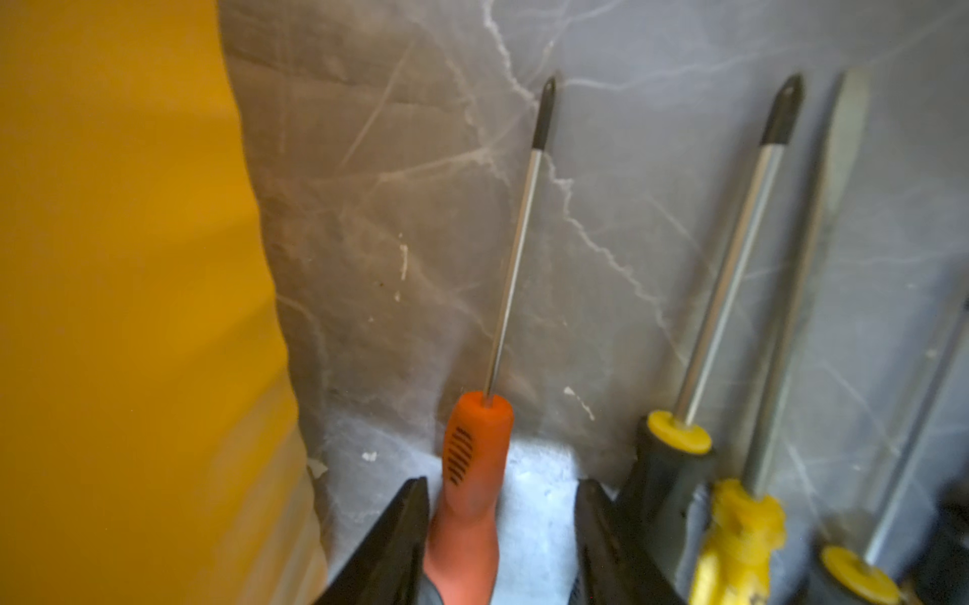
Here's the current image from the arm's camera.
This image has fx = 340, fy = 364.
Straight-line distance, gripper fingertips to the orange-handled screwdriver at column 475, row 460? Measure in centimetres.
about 1.4 centimetres
